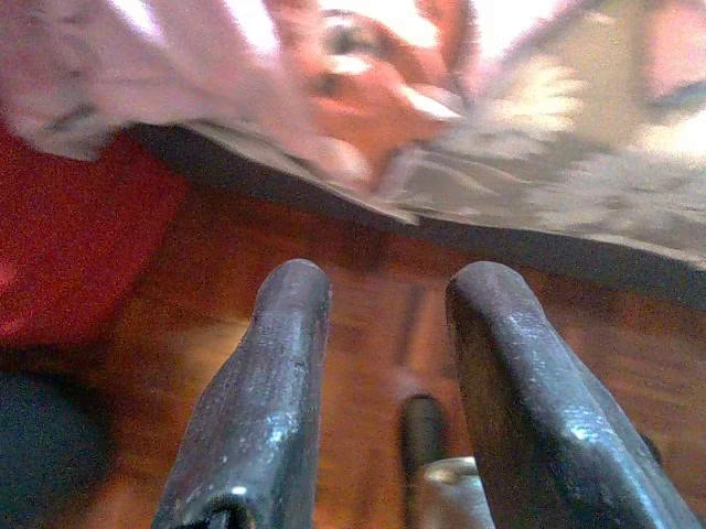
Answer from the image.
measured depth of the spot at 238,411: 5.7 centimetres
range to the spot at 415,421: 64.3 centimetres
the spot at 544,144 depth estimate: 33.5 centimetres
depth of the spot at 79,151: 52.2 centimetres
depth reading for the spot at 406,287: 70.7 centimetres
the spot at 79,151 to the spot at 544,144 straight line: 50.4 centimetres
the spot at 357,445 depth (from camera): 66.2 centimetres
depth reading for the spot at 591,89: 31.2 centimetres
